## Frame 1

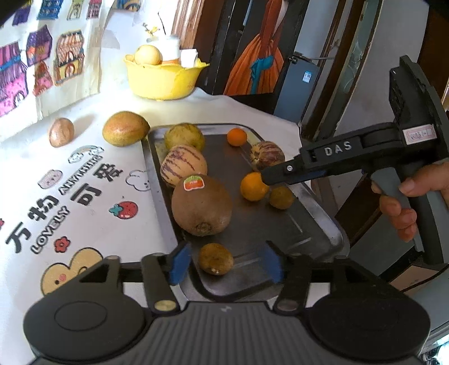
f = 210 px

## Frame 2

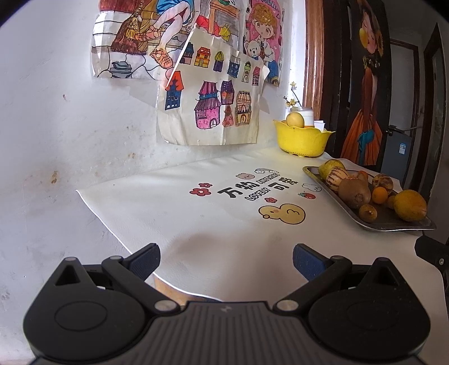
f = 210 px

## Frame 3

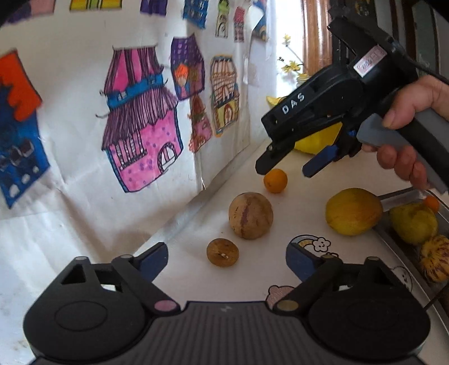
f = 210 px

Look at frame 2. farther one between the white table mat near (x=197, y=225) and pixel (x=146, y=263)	The white table mat near (x=197, y=225)
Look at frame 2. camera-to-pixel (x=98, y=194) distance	26.7 cm
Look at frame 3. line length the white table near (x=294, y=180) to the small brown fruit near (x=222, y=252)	19.3 cm
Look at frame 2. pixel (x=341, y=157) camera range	98.8 cm
